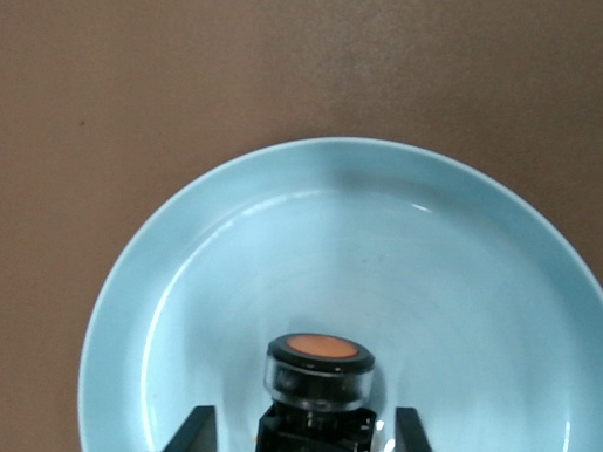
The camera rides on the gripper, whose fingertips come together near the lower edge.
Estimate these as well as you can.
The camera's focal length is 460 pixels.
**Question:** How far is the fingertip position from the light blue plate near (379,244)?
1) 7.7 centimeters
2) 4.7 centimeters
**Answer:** 1

